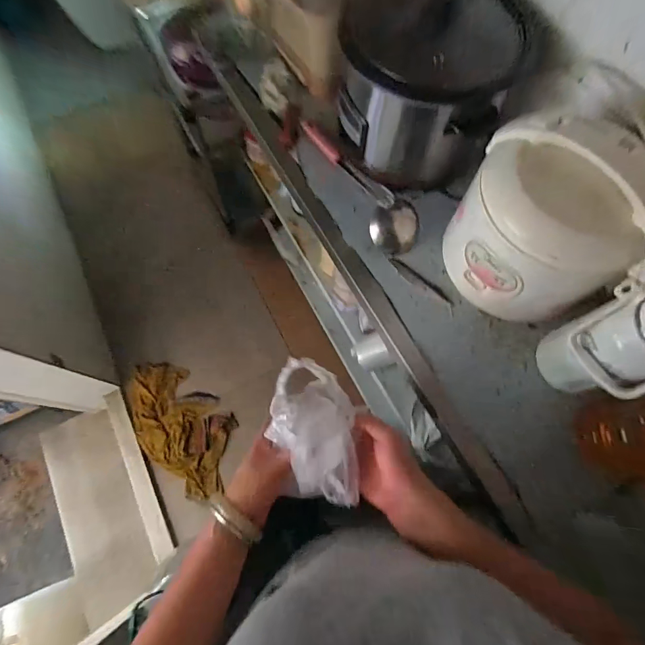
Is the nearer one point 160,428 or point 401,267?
point 401,267

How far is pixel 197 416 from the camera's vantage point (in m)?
1.321

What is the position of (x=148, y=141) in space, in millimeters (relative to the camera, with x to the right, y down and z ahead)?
(-820, -851, 1728)

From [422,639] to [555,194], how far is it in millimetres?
473

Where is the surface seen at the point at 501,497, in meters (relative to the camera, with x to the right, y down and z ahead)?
(0.248, 0.243, 0.509)

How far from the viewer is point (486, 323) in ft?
1.958

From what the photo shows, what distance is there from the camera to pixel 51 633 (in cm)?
111.8

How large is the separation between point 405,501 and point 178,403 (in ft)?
3.679

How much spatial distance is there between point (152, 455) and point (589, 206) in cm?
135.6

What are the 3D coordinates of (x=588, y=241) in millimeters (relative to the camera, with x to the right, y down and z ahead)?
(320, -98, 442)

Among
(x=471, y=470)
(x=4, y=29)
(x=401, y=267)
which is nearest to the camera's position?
(x=471, y=470)

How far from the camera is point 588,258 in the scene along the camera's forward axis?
1.440 feet

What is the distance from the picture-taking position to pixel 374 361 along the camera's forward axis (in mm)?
823

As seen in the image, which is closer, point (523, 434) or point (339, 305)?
point (523, 434)

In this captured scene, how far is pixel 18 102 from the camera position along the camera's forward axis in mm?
1961

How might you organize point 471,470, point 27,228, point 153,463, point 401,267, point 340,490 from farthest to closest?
point 27,228 > point 153,463 > point 401,267 > point 471,470 > point 340,490

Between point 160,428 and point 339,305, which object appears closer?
point 339,305

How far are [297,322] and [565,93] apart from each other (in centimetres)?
100.9

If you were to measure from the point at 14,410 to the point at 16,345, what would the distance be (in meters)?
0.433

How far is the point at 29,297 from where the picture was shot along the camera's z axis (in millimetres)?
1232

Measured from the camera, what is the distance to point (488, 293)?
1.754 feet

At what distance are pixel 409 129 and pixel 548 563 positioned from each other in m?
0.659

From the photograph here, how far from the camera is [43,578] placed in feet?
4.600
